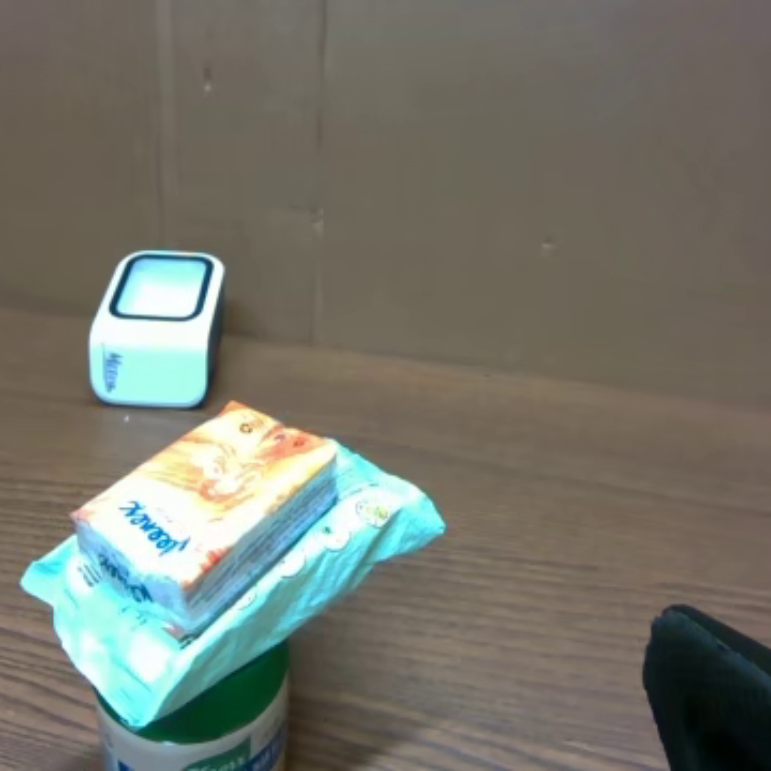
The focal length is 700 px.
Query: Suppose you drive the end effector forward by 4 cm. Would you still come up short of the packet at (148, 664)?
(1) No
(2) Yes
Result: 2
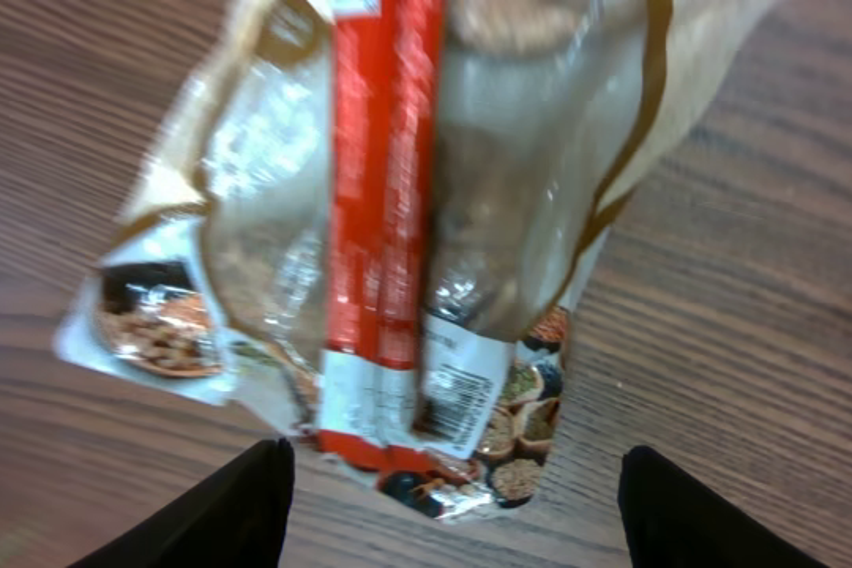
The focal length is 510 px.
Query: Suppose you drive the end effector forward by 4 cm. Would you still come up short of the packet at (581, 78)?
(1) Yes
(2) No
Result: 1
